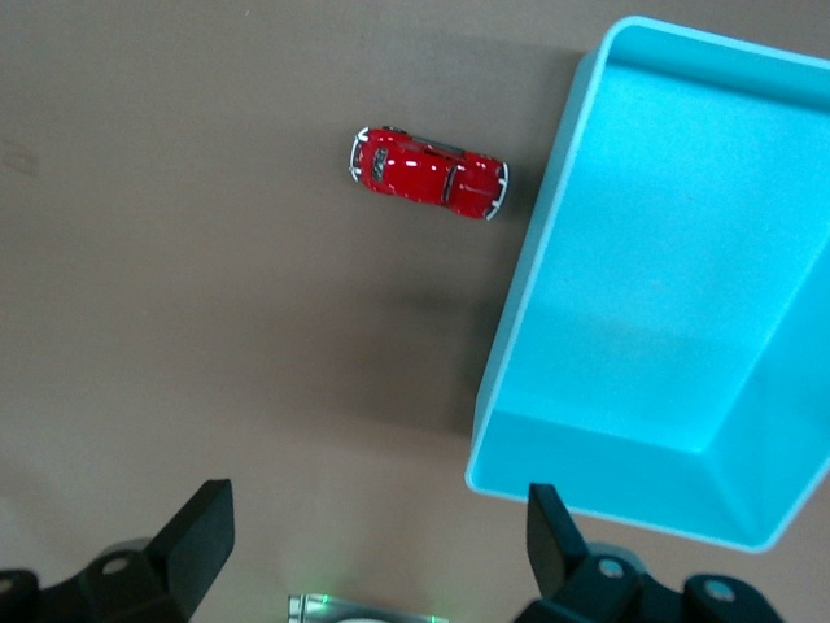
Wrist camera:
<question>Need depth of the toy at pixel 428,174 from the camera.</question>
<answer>35 centimeters</answer>
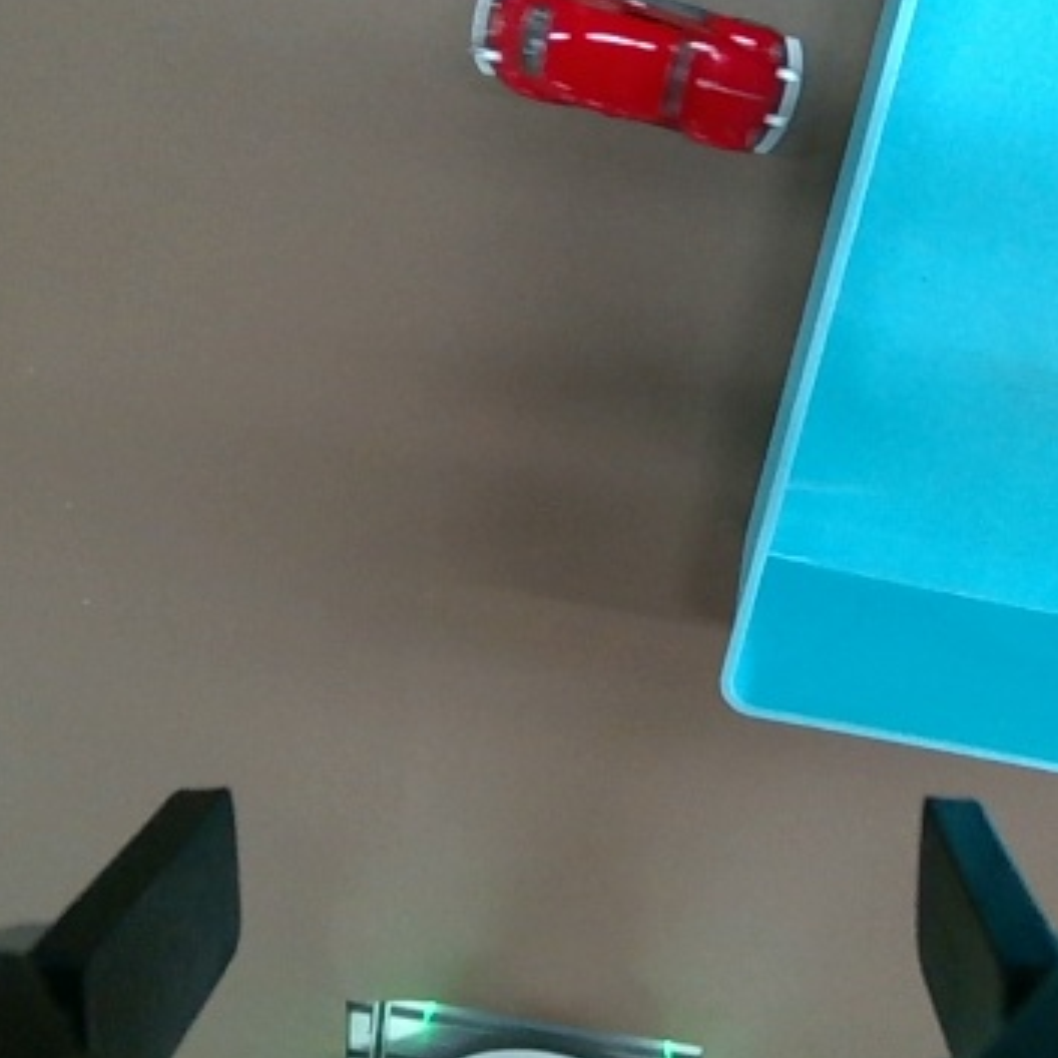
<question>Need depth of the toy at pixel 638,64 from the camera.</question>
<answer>40 centimeters</answer>
